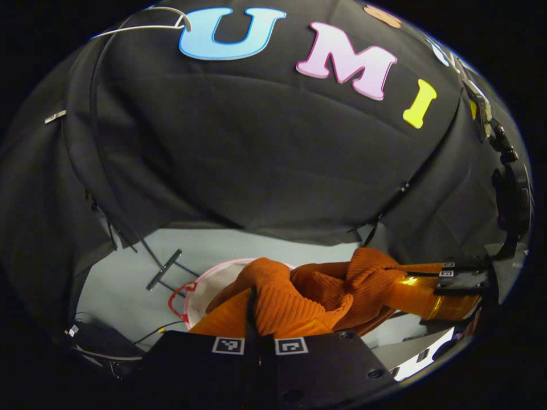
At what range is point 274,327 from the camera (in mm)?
81

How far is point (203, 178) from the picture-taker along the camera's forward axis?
67.9cm

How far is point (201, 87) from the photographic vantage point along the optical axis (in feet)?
1.327

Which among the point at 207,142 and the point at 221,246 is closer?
the point at 207,142

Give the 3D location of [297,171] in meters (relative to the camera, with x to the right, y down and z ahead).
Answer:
(0.092, -0.145, 0.685)

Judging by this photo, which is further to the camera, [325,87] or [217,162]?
[217,162]

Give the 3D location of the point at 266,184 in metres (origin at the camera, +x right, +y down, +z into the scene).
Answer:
(-0.028, -0.095, 0.723)

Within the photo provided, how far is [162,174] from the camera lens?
0.643m

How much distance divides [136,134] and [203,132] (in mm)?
272

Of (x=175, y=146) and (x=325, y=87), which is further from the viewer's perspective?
(x=175, y=146)

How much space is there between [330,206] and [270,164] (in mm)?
389

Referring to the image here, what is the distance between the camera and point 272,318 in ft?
0.290

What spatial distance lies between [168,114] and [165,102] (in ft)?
0.177

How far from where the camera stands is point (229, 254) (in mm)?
932

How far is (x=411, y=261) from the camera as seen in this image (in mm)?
857

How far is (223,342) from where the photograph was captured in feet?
0.203

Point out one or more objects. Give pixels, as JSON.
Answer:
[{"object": "sweater", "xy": [296, 290]}]

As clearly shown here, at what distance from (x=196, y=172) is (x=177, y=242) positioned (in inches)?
20.40
